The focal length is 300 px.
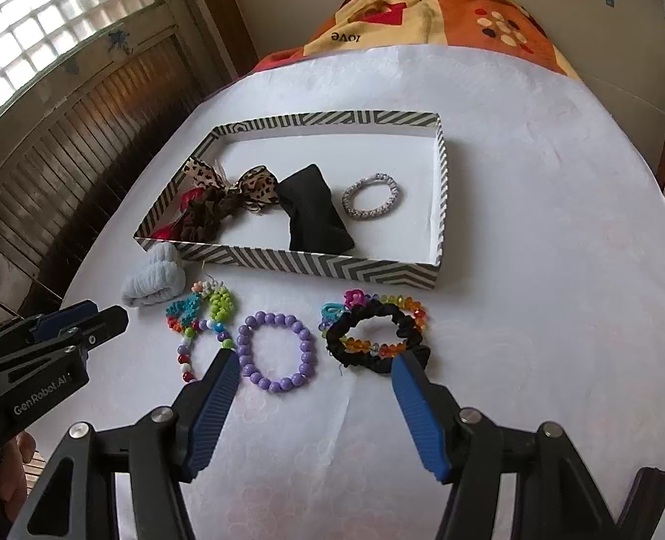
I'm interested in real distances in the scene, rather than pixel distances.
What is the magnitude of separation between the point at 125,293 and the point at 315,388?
0.218 meters

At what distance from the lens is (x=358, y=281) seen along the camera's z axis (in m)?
0.252

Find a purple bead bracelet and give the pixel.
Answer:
(275,352)

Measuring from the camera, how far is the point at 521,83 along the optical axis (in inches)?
13.08

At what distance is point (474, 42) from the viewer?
0.360 metres

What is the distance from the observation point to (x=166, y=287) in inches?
10.06

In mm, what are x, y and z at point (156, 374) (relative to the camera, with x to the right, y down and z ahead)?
(-166, 99, 238)

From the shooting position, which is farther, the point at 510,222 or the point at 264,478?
the point at 510,222

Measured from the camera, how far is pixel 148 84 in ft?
1.622

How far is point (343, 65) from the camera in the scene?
0.421 m

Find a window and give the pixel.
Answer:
(32, 15)

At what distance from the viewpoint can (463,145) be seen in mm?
329

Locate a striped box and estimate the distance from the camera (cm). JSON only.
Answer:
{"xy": [307, 270], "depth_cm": 25.6}

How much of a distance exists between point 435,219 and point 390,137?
0.493 feet

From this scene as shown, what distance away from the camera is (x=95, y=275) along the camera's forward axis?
33.5 centimetres

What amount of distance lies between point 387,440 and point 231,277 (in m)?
0.202

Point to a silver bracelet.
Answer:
[372, 197]

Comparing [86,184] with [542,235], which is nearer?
[542,235]

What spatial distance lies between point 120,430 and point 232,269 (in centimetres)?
23.2

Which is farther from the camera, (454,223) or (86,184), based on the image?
(86,184)

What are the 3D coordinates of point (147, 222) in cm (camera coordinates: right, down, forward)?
(-22.5, -5.9, 31.5)
